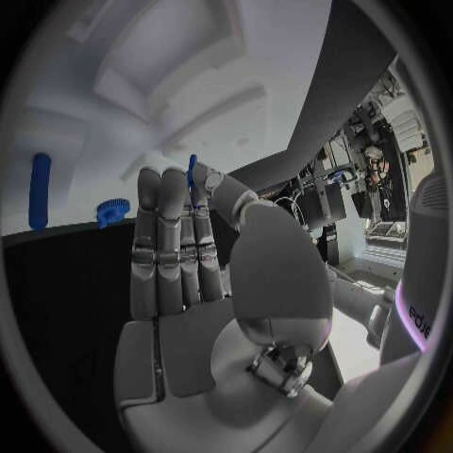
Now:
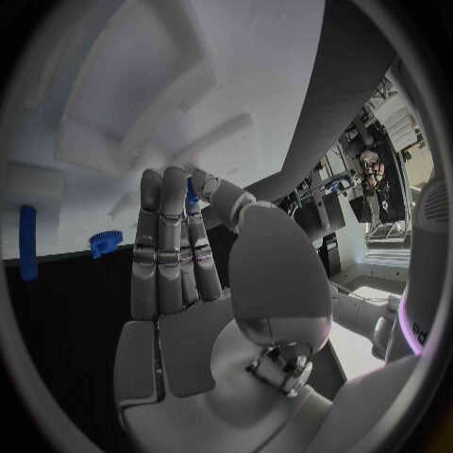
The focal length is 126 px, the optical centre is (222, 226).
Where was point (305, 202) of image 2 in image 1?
[307, 190]
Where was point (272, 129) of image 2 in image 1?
[282, 104]
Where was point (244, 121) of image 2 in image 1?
[260, 92]
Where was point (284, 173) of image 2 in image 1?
[289, 153]
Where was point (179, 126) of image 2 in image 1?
[204, 88]
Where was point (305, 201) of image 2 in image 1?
[307, 189]
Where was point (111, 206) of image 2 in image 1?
[125, 167]
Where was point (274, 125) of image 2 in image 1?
[284, 100]
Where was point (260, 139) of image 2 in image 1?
[272, 112]
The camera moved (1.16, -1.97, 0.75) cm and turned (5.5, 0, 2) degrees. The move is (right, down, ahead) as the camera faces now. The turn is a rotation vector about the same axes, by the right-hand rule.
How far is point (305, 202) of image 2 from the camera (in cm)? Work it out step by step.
Same point in image 1: (307, 190)
Lens distortion: too large to triangulate
Depth by eye ~ 114.7 cm
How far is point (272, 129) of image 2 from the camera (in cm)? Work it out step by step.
Same point in image 1: (282, 104)
Lens distortion: too large to triangulate
Depth by eye ~ 10.0 cm
